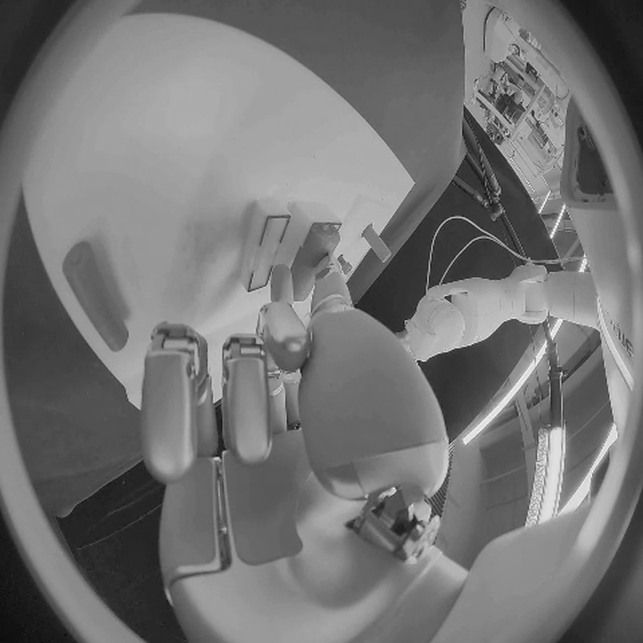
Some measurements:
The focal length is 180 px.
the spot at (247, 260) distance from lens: 11.5 centimeters
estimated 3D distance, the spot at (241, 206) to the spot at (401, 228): 43.1 centimeters
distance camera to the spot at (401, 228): 40.5 centimeters
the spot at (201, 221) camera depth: 7.6 centimeters
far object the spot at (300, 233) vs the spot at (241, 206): the spot at (300, 233)
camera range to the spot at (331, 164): 10.8 centimeters
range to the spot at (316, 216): 12.0 centimeters
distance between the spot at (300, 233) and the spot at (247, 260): 4.0 centimeters
